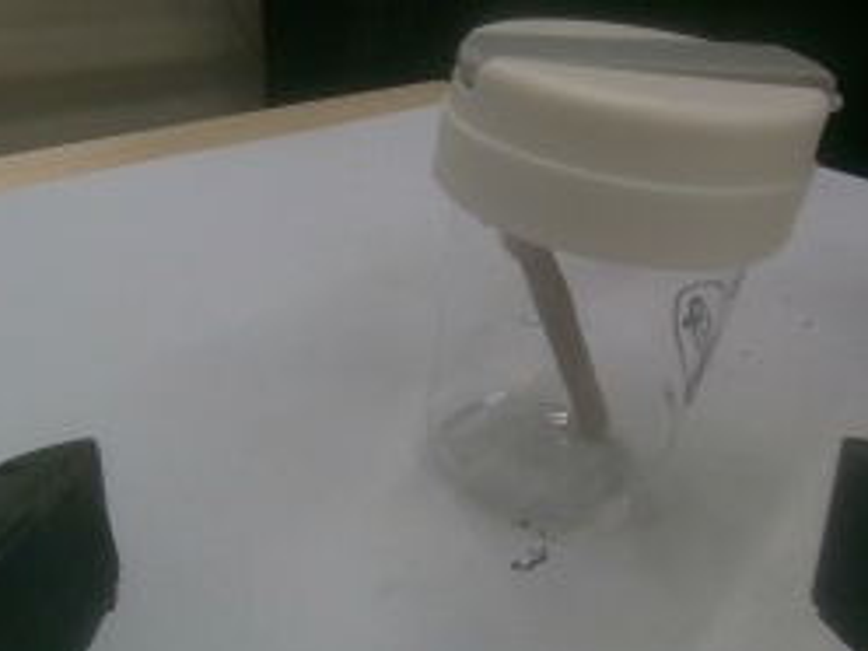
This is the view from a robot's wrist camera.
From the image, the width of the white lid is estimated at 1.4 in.
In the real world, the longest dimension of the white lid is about 3.0 in.
